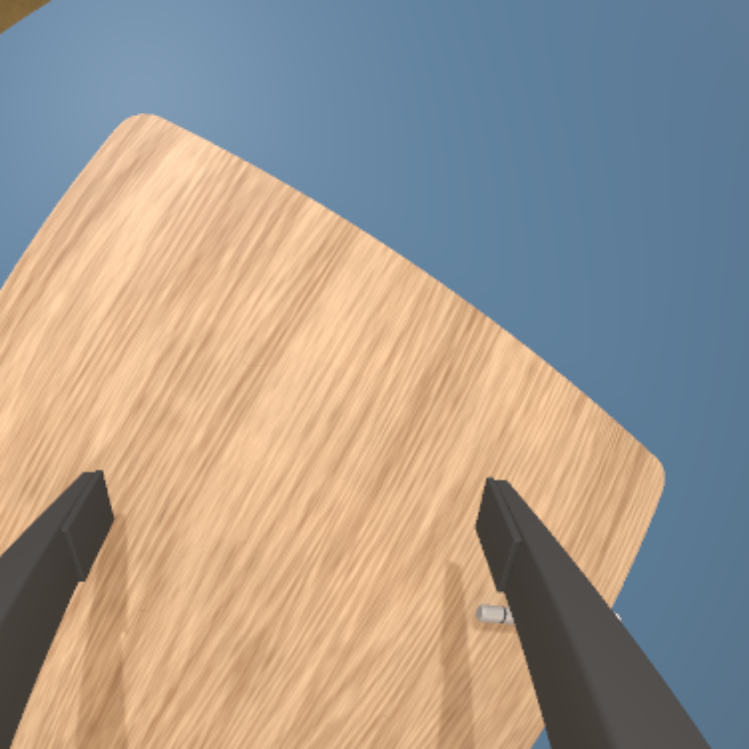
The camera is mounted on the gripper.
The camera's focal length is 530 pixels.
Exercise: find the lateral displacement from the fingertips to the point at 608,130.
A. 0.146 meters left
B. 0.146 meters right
B. 0.146 meters right
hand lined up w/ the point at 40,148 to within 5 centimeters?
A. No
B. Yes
A. No
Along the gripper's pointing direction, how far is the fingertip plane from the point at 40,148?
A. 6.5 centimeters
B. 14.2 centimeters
A. 6.5 centimeters
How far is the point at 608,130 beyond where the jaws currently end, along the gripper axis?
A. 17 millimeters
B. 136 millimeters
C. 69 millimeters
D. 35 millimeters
B. 136 millimeters
